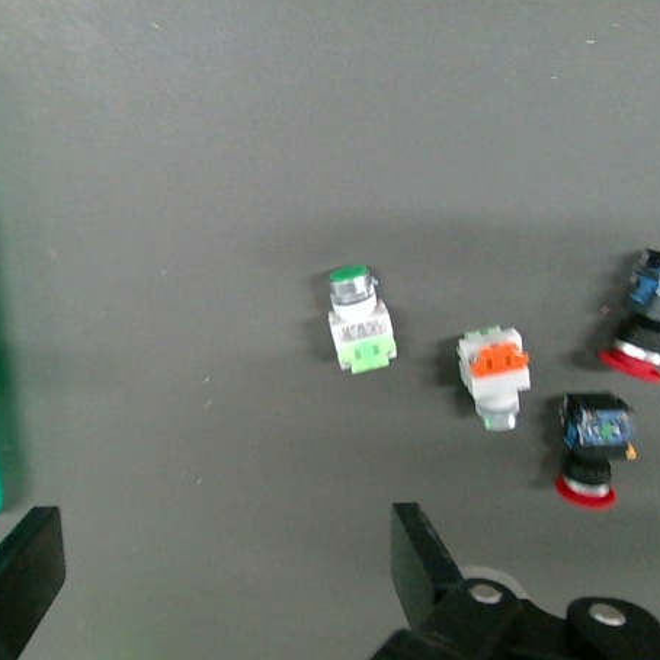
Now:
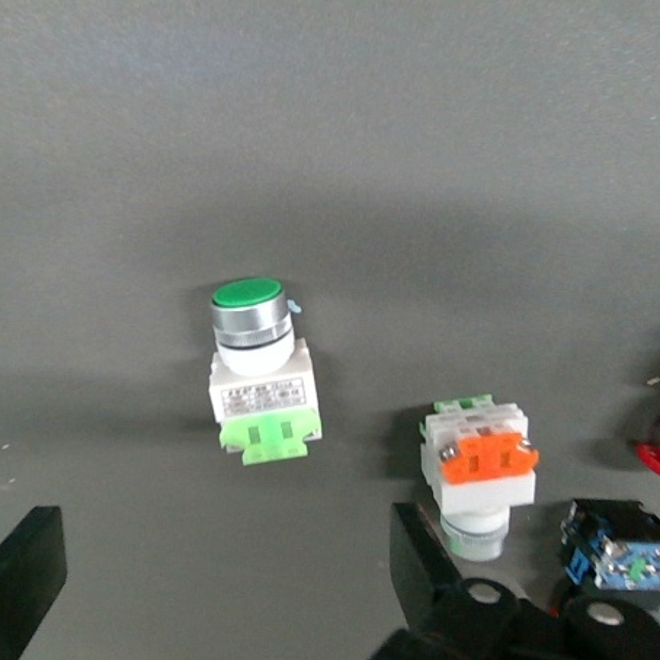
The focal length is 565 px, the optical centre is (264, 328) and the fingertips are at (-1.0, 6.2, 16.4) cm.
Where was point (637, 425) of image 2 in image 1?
[599, 338]
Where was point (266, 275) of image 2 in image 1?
[357, 263]
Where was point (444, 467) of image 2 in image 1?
[471, 368]
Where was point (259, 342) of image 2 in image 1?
[357, 299]
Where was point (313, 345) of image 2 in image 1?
[387, 301]
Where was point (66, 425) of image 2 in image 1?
[243, 361]
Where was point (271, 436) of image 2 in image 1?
[367, 354]
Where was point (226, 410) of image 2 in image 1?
[341, 340]
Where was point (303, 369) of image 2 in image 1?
[383, 314]
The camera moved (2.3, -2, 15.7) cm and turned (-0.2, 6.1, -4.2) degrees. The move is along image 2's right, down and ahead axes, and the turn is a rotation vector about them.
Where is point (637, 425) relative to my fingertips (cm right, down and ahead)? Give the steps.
In image 1: (599, 338)
Lens distortion: small
Corrected for the turn = (599, 338) rotated by (0.2, -6.1, 4.2) degrees = (521, 357)
Shift in x = 521 − 637 = -116 px
Pixels from centre = 521 − 264 = 257 px
Depth = (focal length × move right − pixels from centre × move ahead) / shift = (565 × 2.3 − 257 × 15.7) / (-116) = (1299.5 − 4034.9) / (-116) = -2735.4 / (-116) = 23.6 cm
Right of the camera ≈ 15.8 cm
Down from the camera ≈ 4.1 cm
Offset = (right, down, depth) − fingertips = (15.8, 4.1, 23.6) − (-1.0, 6.2, 16.4) = (16.8, -2.1, 7.2) cm
If I closed now, would that point be between the fingertips? no
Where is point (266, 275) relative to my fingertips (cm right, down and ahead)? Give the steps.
In image 1: (357, 263)
Lens distortion: small
Corrected for the turn = (357, 263) rotated by (0.2, -6.1, 4.2) degrees = (301, 267)
Shift in x = 301 − 266 = 35 px
Pixels from centre = 301 − 264 = 37 px
Depth = (focal length × move right − pixels from centre × move ahead) / shift = (565 × 2.3 − 37 × 15.7) / 35 = (1299.5 − 580.9) / 35 = 718.6 / 35 = 20.5 cm
Right of the camera = (x − centre x) × depth / focal length = (266 − 264) × 20.5 / 565 = 0.1 cm
Down from the camera = (y − centre y) × depth / focal length = (275 − 328) × 20.5 / 565 = -1.9 cm
Offset = (right, down, depth) − fingertips = (0.1, -1.9, 20.5) − (-1.0, 6.2, 16.4) = (1.1, -8.1, 4.1) cm
If I closed now, would that point be between the fingertips? no
